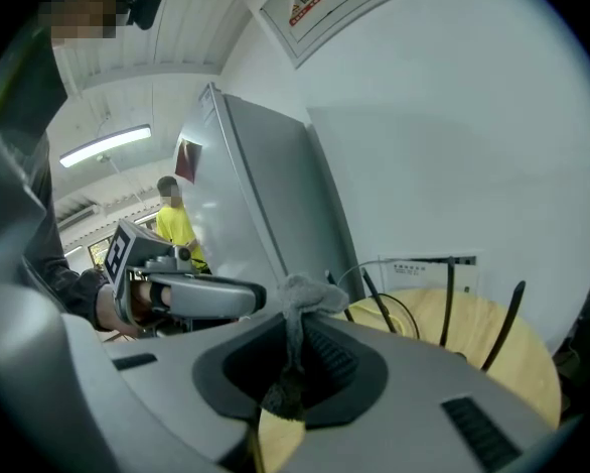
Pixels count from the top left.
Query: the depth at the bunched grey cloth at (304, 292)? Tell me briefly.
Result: In this image, the depth of the bunched grey cloth at (304, 292) is roughly 10.3 cm.
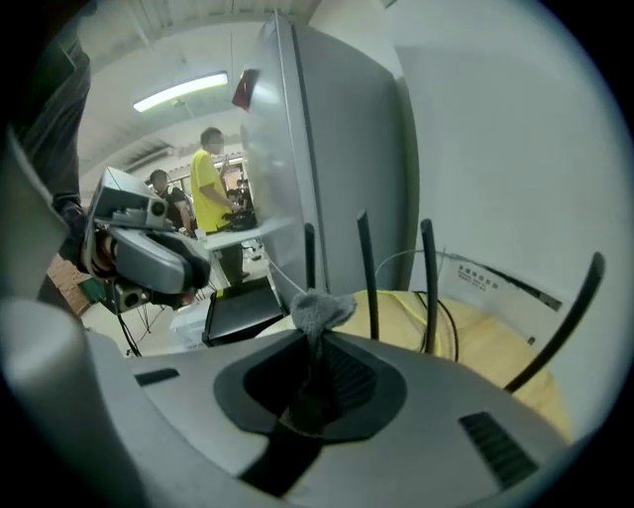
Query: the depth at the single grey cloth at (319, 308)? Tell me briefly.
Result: In this image, the depth of the single grey cloth at (319, 308) is roughly 10.4 cm.
